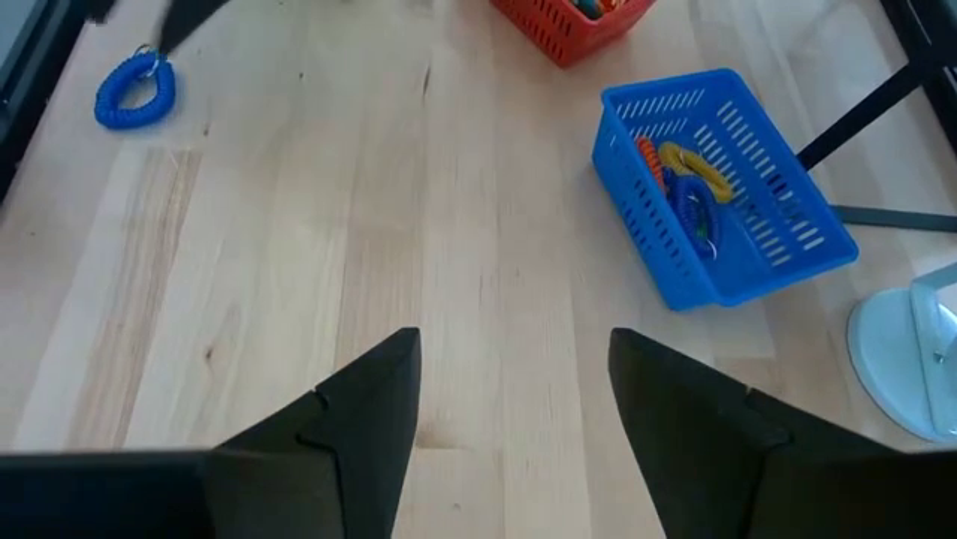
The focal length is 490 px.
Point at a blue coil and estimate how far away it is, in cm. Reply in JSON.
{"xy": [147, 65], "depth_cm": 30.9}
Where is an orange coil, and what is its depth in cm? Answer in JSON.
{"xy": [646, 147], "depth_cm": 31.6}
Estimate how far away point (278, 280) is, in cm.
27.8
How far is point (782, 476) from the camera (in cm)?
5.6
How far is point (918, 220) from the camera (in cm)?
39.3
